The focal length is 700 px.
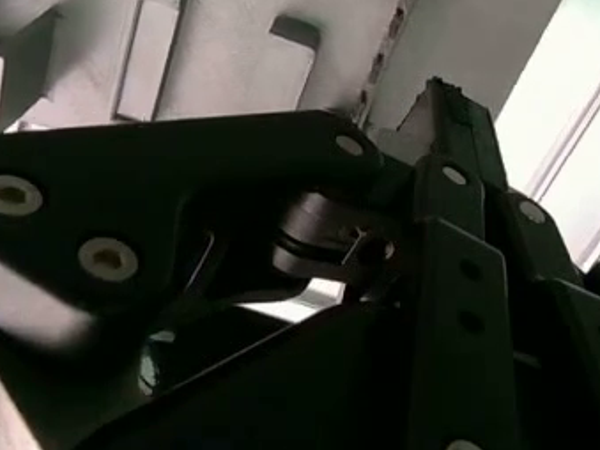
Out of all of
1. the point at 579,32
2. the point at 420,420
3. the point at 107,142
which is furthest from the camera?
the point at 579,32

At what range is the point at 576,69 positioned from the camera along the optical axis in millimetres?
248

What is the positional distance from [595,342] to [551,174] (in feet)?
0.66

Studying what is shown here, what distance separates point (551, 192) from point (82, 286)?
240 millimetres

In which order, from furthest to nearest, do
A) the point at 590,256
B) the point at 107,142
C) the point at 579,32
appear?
the point at 590,256, the point at 579,32, the point at 107,142

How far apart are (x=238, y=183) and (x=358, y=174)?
2.2cm

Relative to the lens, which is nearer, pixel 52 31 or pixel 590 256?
pixel 52 31

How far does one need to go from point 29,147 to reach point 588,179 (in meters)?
0.24

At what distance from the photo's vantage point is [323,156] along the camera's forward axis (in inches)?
4.34

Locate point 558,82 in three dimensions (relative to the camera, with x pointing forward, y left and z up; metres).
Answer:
(0.252, -0.097, 0.054)

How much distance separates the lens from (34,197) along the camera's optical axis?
0.08 m

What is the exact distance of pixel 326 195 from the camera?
0.11m

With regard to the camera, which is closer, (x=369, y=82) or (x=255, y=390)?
(x=255, y=390)

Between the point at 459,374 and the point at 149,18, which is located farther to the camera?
the point at 149,18

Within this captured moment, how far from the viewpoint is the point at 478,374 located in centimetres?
7.8

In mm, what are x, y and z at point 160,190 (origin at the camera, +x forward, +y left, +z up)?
(92, 17, 4)

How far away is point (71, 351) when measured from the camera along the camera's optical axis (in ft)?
0.25

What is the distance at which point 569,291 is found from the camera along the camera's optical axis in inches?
3.91

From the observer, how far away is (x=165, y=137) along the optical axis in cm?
10.1

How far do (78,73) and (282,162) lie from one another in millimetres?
186

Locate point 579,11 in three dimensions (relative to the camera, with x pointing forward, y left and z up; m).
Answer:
(0.235, -0.099, 0.076)

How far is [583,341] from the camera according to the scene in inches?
3.51
